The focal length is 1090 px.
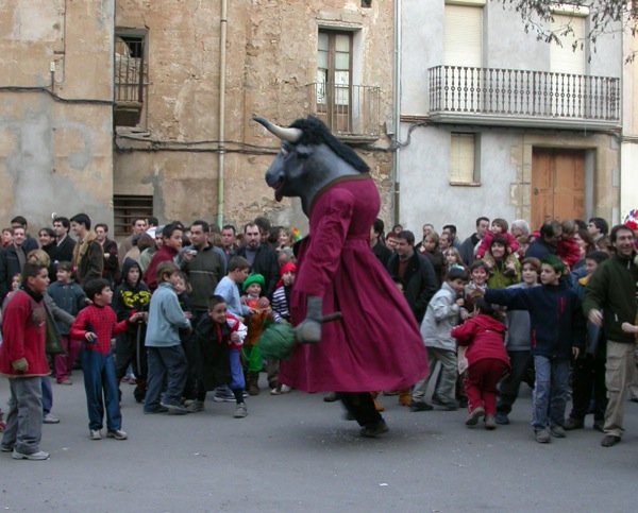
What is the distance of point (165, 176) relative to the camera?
866 inches

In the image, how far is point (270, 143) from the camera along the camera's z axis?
22.8 meters

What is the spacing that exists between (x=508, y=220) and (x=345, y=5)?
605cm

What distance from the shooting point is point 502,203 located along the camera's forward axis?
24.7 meters

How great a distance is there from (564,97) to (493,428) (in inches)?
637

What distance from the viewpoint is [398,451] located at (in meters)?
8.93

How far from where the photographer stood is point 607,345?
30.6 feet

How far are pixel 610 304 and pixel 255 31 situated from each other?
578 inches

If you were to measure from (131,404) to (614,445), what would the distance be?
16.8ft

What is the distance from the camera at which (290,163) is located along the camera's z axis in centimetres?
930

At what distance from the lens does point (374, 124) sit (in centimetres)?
2344

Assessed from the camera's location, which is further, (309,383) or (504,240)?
(504,240)

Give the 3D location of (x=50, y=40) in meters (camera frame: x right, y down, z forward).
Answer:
(-4.76, -3.83, 19.23)

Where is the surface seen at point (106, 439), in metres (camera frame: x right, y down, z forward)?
(-1.87, 1.61, 9.55)

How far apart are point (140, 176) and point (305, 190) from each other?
1297cm

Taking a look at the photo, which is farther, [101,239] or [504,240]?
[101,239]

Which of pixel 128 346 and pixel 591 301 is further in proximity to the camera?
pixel 128 346

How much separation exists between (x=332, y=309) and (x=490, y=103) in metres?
16.0

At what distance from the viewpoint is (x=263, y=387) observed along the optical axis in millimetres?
13000

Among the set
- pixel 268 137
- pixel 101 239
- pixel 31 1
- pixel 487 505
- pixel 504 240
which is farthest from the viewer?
pixel 268 137

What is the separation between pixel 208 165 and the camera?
22281 millimetres

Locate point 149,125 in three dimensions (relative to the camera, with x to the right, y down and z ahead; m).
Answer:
(-3.41, -2.63, 21.83)

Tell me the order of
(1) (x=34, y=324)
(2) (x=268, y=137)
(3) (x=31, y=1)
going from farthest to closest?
(2) (x=268, y=137) > (3) (x=31, y=1) > (1) (x=34, y=324)
